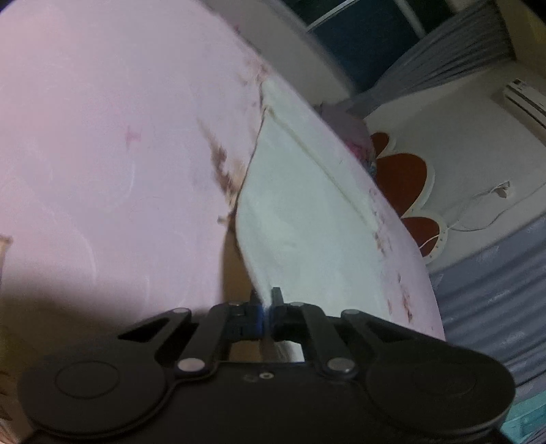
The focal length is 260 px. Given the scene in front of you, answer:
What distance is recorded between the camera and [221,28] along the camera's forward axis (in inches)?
15.68

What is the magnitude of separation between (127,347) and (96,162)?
0.097 m

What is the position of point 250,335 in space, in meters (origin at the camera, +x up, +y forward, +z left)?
(-0.046, 0.106, 0.008)

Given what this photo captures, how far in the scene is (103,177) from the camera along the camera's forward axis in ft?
0.359

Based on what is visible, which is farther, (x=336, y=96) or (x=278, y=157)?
(x=336, y=96)

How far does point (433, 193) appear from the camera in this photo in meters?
1.476

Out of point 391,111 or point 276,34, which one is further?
point 391,111

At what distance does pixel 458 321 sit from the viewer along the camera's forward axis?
94.3 centimetres

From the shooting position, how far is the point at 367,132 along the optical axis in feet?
5.984

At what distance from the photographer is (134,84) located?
0.147m

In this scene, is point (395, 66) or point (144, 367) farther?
point (395, 66)

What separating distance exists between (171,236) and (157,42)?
0.223 meters

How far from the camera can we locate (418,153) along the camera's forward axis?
1.638 metres

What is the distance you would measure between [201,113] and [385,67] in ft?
7.595

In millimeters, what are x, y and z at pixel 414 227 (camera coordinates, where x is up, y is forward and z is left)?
(29, 1409, -914)

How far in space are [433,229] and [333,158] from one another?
115.5 centimetres

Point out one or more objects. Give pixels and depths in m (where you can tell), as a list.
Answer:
- wall air conditioner (526, 99)
- blue-grey striped cloth (495, 290)
- small white garment (300, 212): 0.284 m
- red flower-shaped cushion (403, 174): 1.668 m
- pink flowered sheet (102, 137): 0.114 m

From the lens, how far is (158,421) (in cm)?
3.8
